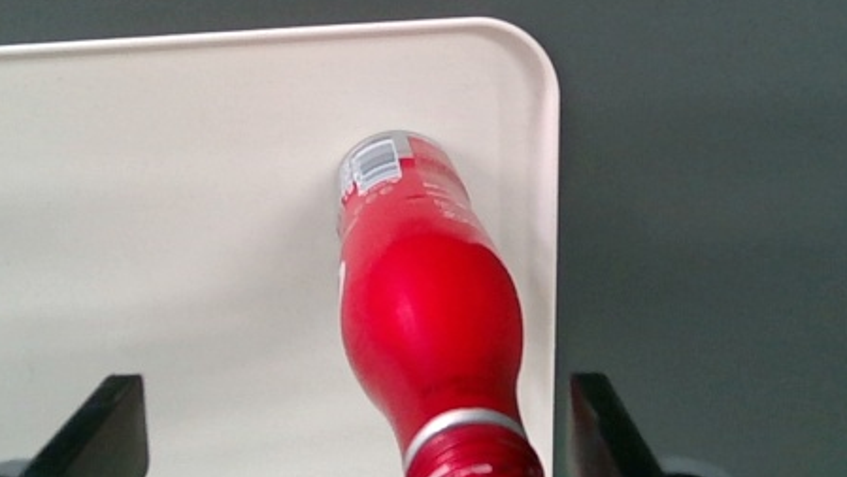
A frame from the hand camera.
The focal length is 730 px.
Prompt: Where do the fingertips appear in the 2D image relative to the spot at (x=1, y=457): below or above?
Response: The fingertips appear above the spot at (x=1, y=457) in the 2D image.

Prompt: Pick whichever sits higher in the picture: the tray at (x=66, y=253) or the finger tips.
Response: The tray at (x=66, y=253) is higher in the picture.

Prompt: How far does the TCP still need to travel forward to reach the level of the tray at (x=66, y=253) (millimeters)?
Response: The tray at (x=66, y=253): 139 millimeters.

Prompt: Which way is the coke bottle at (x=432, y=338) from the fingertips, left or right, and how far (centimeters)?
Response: 2 centimeters to the right to line up with the coke bottle at (x=432, y=338).

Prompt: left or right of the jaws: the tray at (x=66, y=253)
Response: That's left.

